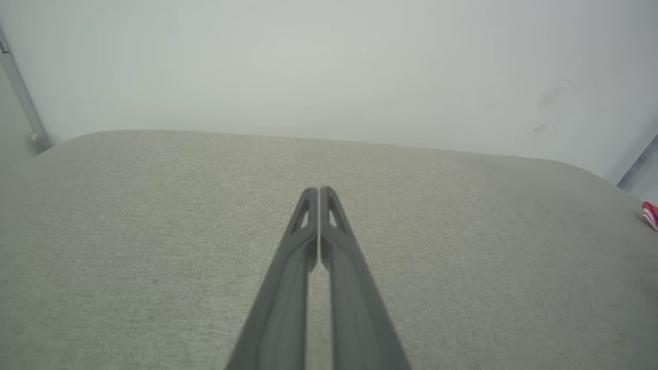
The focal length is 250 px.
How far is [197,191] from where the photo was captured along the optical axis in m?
0.295

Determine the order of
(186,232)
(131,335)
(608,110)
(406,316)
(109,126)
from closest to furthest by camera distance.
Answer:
1. (131,335)
2. (406,316)
3. (186,232)
4. (109,126)
5. (608,110)

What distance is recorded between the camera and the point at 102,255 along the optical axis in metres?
0.211

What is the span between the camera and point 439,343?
0.624ft

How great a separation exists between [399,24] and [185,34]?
0.483 m

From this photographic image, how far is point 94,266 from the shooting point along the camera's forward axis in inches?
7.93

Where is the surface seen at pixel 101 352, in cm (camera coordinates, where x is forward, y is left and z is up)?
(15.4, 14.9, -11.6)

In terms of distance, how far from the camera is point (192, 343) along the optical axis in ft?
0.550

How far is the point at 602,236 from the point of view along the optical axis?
1.044 ft

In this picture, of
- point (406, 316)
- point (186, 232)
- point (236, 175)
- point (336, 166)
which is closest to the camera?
point (406, 316)

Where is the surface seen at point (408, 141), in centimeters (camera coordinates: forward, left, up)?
(73.2, -23.1, 10.2)

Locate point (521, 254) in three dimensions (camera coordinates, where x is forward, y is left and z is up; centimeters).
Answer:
(27.1, -21.2, -8.6)

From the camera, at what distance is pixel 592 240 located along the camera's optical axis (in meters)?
0.308

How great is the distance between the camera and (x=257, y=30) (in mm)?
554

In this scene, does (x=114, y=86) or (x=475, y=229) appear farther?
(x=114, y=86)

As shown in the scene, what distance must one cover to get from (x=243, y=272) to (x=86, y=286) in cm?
12.0

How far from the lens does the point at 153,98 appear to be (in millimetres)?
618

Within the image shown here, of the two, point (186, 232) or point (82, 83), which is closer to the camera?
point (186, 232)

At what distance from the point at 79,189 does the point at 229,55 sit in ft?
1.389

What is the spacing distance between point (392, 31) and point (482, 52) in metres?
0.242

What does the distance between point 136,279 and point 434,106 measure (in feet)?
2.339

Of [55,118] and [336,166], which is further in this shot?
[55,118]

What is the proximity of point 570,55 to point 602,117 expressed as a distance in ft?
0.928
